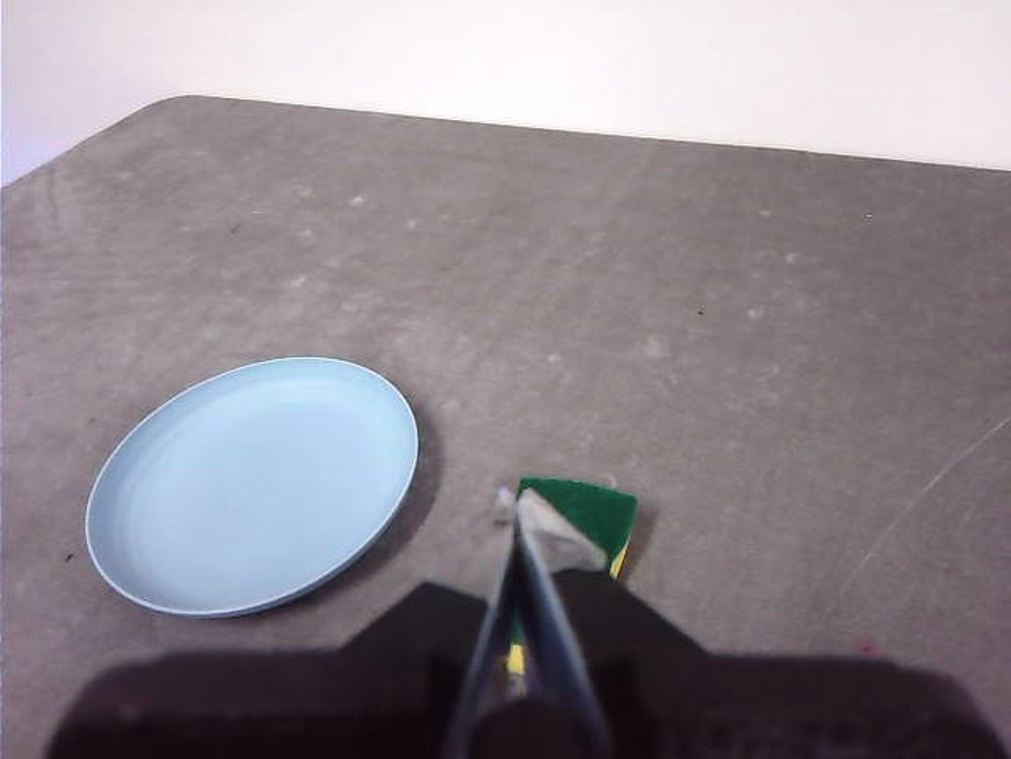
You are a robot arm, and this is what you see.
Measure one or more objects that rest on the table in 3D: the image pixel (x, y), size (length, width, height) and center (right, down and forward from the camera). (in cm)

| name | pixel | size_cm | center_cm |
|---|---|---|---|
| light blue plate | [251, 487] | [19.2, 17.8, 2.8] | [-15.5, 6.1, 45.5] |

